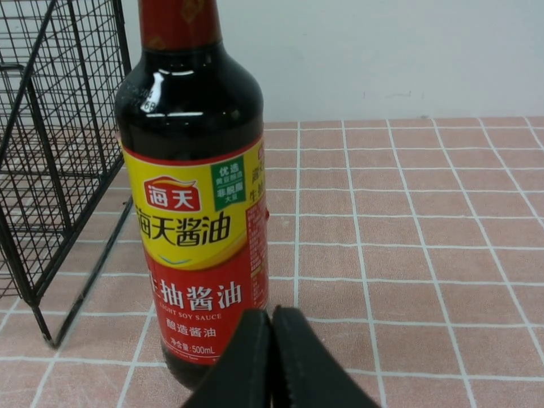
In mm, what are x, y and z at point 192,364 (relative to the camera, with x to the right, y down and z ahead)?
(-46, 93, 297)

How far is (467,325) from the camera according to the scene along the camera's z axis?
367 millimetres

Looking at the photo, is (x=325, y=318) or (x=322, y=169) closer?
(x=325, y=318)

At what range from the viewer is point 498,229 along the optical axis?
45.6 centimetres

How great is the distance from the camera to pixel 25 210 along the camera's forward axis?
0.492m

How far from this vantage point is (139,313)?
38.6 centimetres

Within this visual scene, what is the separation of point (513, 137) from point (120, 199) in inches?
17.15

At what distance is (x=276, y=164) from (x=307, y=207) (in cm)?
8.9

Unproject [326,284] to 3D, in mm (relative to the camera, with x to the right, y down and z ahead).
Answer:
(43, 64, 405)

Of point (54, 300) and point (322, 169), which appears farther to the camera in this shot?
point (322, 169)

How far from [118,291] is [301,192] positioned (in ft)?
0.670

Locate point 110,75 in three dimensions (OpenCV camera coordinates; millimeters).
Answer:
(-169, -134, 537)

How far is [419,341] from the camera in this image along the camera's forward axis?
356 millimetres

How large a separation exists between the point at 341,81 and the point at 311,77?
36 mm

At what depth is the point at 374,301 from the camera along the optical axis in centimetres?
38.9

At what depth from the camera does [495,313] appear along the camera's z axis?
37.6cm

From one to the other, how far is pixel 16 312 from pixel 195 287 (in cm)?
20.7

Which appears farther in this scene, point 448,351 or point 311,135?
point 311,135

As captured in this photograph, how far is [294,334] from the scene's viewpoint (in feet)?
0.325

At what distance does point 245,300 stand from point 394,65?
41.9 centimetres

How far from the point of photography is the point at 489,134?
598 mm
